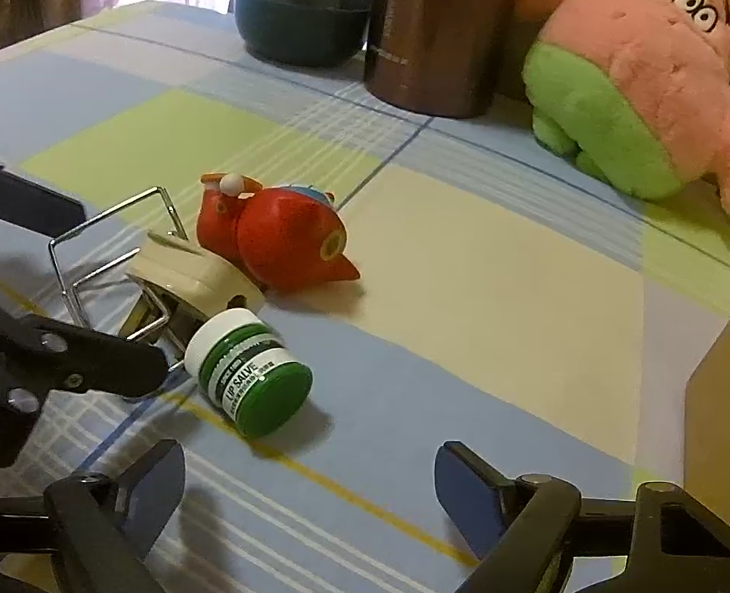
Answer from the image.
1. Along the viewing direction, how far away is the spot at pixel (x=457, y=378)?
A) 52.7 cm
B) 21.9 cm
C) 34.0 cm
B)
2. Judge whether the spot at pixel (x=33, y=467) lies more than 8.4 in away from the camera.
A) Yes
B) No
B)
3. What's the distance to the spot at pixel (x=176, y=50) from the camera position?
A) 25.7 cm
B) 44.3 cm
B)
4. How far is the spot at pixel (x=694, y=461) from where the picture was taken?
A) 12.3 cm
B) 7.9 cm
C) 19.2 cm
C)
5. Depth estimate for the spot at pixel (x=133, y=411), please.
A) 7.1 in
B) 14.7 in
A)
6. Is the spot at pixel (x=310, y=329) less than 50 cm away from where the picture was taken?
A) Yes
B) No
A)
